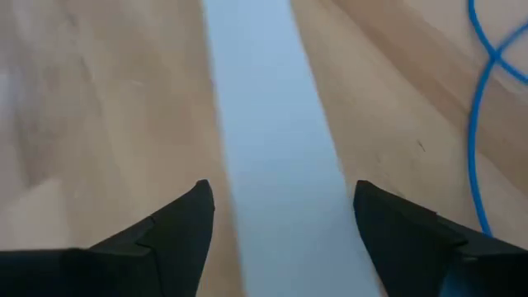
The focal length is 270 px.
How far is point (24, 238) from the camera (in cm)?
13.8
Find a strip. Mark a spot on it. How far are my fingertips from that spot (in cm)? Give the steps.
Where the fingertips would meet: pixel (288, 195), depth ≈ 10.9 cm
Strip: pixel (272, 148), depth ≈ 12.9 cm
Forward = object depth - fingertip depth = 12.9 - 10.9 = 2.0 cm
Right of the fingertips ≈ -0.5 cm
Down from the fingertips ≈ -1.9 cm
Straight-line distance = sqrt(forward^2 + right^2 + down^2) = sqrt(2.0^2 + (-0.5)^2 + (-1.9)^2) = 2.8 cm
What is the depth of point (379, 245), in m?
0.09
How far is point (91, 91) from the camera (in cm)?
16.2
